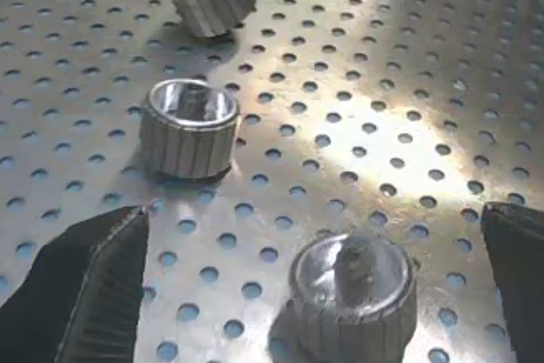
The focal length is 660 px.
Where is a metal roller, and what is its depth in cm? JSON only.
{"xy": [190, 115], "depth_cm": 22.8}
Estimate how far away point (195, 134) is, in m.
0.217
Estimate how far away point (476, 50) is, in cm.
29.5
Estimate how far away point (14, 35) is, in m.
0.294
